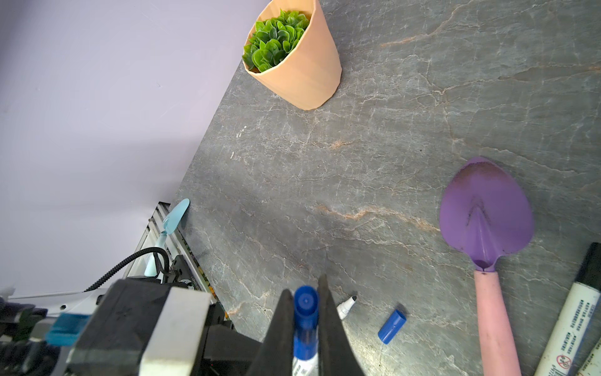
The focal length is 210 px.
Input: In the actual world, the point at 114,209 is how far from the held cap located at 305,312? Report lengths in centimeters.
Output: Approx. 70.7 cm.
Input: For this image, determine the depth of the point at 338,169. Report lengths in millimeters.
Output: Approx. 329 mm.
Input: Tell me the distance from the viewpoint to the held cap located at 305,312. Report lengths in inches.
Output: Approx. 3.2 in.
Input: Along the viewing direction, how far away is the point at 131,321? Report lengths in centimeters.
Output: Approx. 9.1 cm.
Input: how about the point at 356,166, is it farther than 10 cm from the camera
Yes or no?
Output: Yes.
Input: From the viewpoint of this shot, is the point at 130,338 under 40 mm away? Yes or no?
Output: No.
